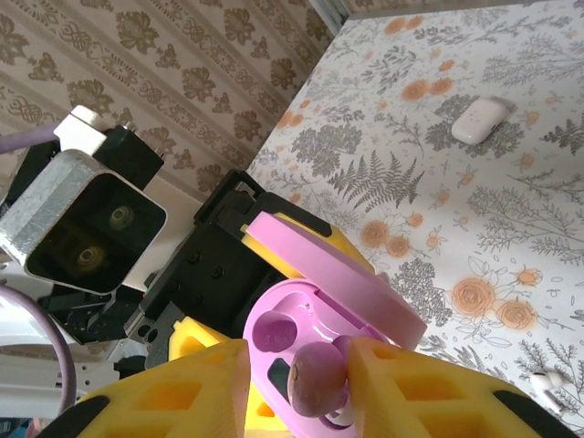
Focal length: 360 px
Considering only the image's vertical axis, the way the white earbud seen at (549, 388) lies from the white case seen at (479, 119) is down.
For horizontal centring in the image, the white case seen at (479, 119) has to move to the left.
